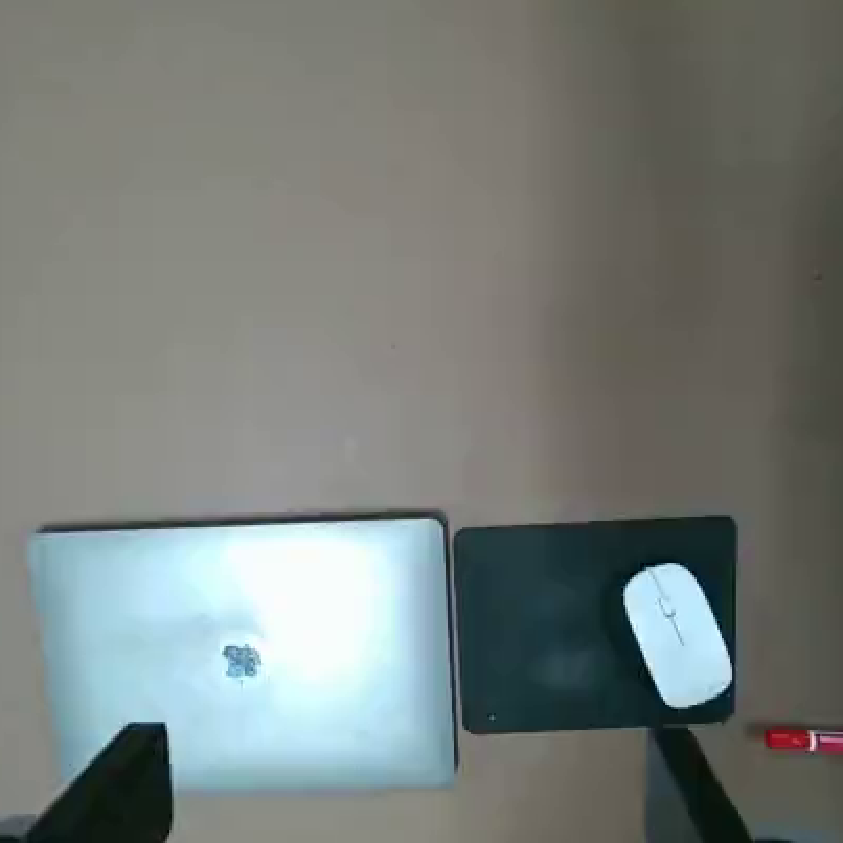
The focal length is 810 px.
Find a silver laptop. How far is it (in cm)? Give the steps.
Position in the image: (283, 645)
Opposite edges: (46, 666), (448, 650)
Size in pixels = sqrt((448 - 46)^2 + (666 - 650)^2) = 402 px
Physical size: about 30.2 cm
Depth = focal length * physical size / size in pixels = 810 * 30.2 / 402 = 60.9 cm
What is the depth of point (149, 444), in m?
0.58
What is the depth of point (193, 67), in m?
0.54
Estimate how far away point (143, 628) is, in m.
0.60
